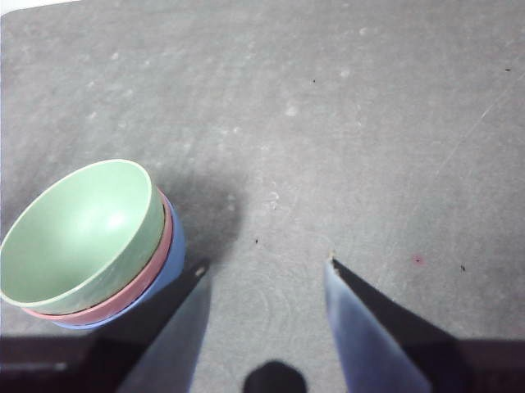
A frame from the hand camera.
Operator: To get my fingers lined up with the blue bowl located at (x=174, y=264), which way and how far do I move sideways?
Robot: From here, 86 millimetres to the left.
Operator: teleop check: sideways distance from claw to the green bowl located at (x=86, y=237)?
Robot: Approximately 192 millimetres to the left.
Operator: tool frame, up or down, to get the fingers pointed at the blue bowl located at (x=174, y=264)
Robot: It's down in the gripper's frame.
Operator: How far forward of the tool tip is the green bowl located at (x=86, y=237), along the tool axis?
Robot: 236 millimetres more.
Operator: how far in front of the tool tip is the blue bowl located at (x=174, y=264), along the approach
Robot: 176 millimetres along the approach axis.
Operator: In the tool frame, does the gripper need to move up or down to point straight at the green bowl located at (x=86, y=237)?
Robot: You'd move down.
